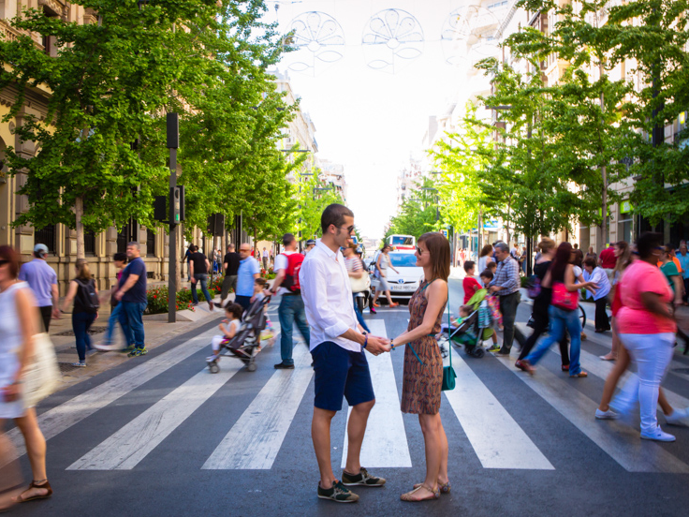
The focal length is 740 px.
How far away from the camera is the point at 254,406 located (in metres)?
7.75

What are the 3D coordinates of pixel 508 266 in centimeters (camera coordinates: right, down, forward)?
(260, 13, 1181)

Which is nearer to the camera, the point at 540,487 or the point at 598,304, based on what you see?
the point at 540,487

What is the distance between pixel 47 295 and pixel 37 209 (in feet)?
20.5

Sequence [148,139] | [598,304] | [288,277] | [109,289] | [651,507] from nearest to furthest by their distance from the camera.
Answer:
[651,507]
[288,277]
[598,304]
[148,139]
[109,289]

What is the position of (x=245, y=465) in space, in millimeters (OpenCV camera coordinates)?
(-741, 1555, 5528)

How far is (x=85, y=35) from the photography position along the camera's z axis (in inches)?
569

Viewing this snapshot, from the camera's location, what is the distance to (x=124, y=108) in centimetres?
1462

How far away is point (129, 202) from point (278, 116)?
14664mm

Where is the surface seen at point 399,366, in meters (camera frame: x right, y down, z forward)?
(0.78, 1.55, 10.65)

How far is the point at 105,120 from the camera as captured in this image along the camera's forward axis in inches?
575

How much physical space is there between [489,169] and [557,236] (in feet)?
34.0

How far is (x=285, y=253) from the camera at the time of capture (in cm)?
1035

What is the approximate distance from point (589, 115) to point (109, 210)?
541 inches

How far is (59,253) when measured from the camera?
24.3 m

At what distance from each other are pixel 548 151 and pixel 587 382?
71.8ft

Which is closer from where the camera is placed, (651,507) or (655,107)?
(651,507)

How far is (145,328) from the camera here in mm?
15399

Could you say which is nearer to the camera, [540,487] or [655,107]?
[540,487]

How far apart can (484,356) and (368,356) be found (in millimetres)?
1832

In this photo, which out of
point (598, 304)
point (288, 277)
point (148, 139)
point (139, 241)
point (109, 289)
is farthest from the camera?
point (139, 241)

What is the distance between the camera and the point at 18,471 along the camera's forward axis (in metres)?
5.20

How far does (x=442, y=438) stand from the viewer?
484 cm
